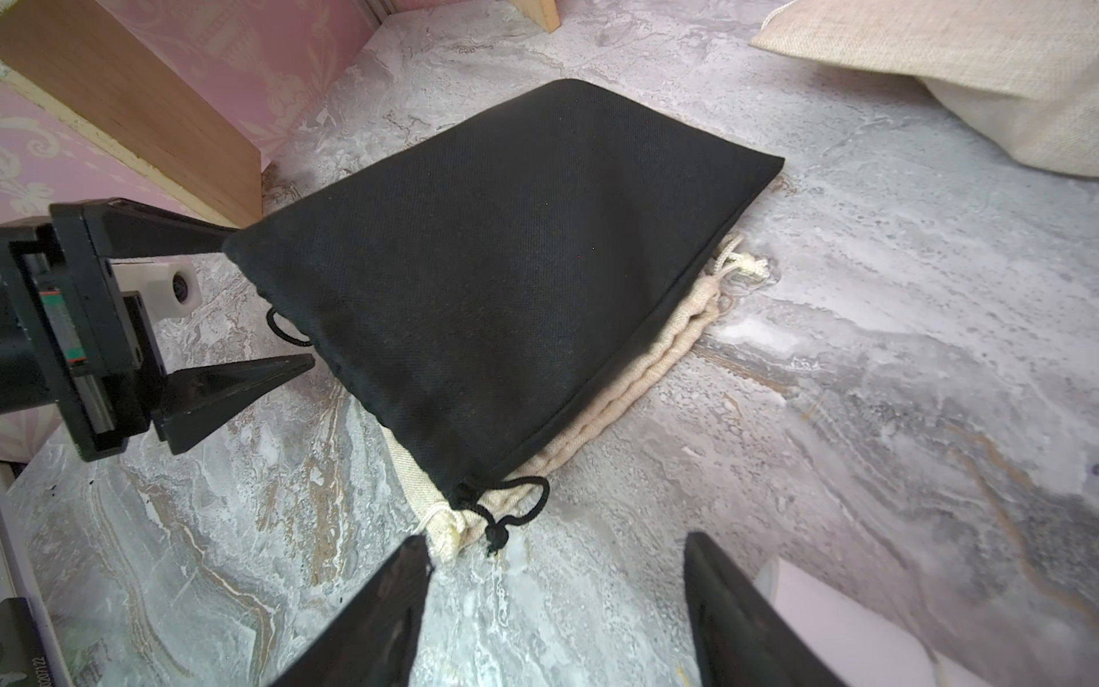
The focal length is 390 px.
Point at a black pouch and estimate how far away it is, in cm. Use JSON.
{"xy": [478, 275], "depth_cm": 19.6}
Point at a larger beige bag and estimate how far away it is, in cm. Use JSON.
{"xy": [1005, 58], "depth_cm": 16.0}
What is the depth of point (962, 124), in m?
0.214
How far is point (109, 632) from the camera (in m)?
0.267
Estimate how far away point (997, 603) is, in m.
0.136
